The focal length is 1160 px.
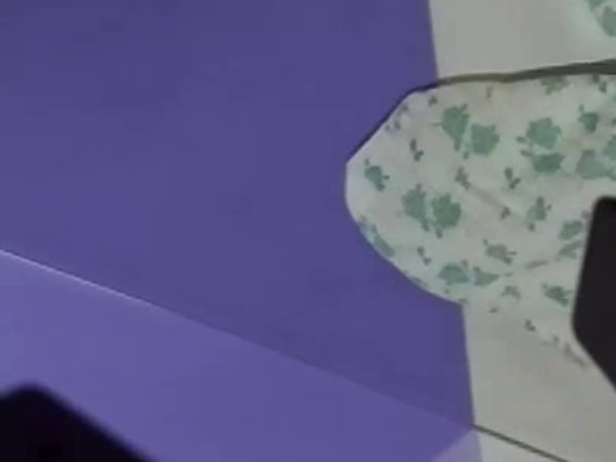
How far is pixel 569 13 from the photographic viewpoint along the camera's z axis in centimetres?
53.5

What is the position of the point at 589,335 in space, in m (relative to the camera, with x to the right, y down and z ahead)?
(0.037, 0.014, 0.175)

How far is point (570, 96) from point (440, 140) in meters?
0.06

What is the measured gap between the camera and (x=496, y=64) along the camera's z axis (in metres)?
0.54

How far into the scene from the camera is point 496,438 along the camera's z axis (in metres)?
0.58

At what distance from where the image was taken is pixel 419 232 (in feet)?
1.76

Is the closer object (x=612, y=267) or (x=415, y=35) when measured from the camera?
(x=612, y=267)

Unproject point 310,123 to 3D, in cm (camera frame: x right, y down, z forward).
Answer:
(0.0, -4.9, 53.3)

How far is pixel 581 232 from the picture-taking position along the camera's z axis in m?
0.53

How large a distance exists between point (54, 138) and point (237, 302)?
113 millimetres

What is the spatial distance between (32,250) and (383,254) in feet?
0.52

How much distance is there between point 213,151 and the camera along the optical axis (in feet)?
1.74

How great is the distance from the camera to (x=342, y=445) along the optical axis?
57.3 centimetres

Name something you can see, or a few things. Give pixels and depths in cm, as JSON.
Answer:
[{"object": "purple sheet", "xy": [145, 97], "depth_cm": 52.1}]

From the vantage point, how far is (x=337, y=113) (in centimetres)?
53.4

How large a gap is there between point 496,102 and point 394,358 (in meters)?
0.13
